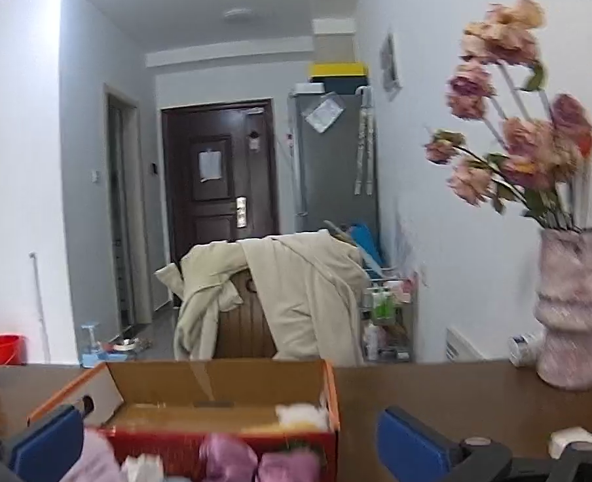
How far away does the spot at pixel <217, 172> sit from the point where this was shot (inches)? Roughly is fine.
About 193 inches.
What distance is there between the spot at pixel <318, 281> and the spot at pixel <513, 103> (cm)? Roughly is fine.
About 67 centimeters.
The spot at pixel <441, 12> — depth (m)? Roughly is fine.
About 1.43 meters.
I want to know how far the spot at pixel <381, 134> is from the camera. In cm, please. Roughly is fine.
About 289 centimeters.
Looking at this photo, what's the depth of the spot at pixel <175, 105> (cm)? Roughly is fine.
About 482 centimeters.
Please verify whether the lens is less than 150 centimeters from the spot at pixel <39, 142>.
No.
